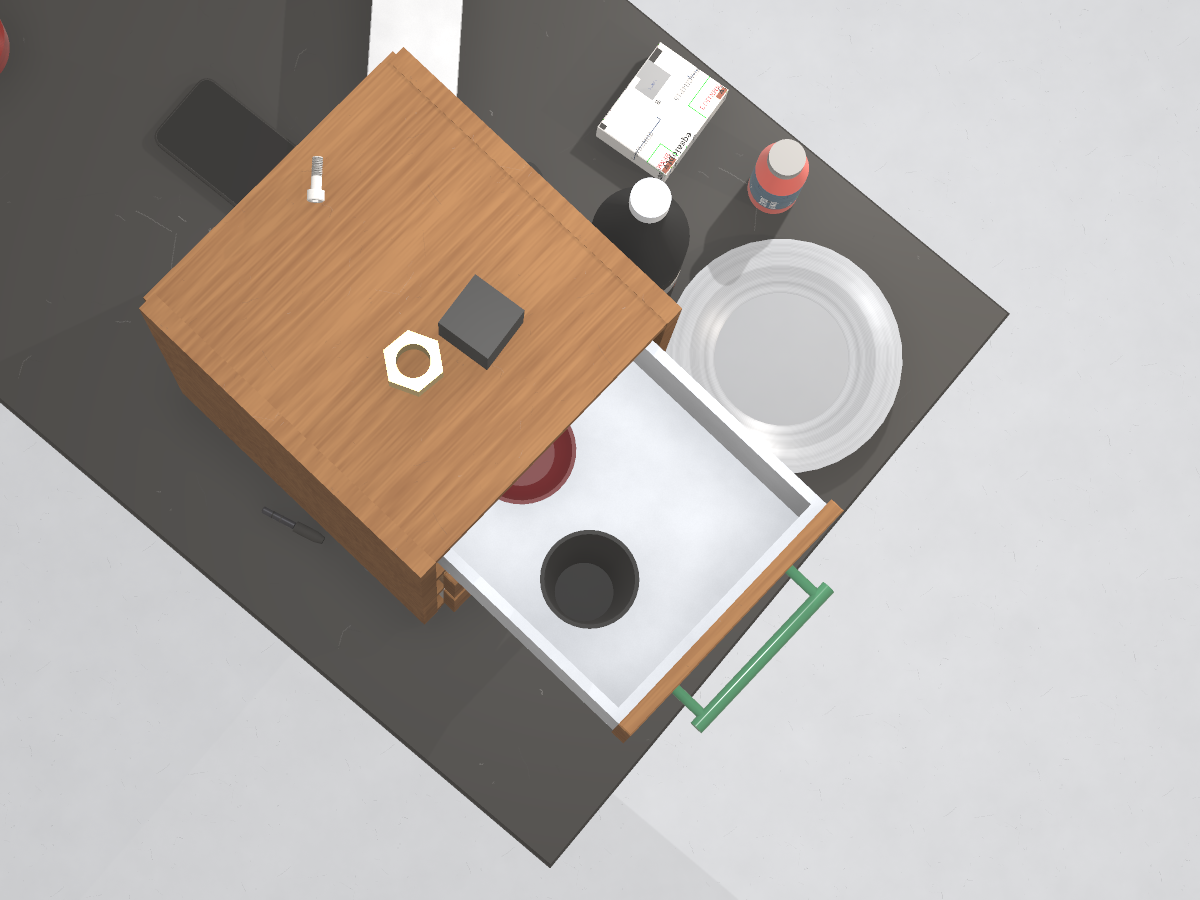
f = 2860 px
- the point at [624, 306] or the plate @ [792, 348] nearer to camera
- The point at [624, 306]
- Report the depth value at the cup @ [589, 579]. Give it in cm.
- 209 cm
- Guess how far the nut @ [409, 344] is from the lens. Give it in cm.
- 199 cm
